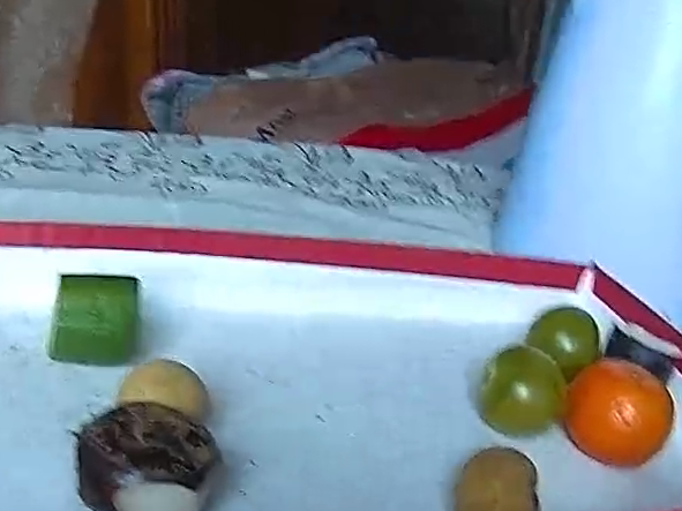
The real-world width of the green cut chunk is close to 3.1cm.
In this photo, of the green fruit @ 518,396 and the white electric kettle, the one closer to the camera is the green fruit.
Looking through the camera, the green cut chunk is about 30.3cm away.
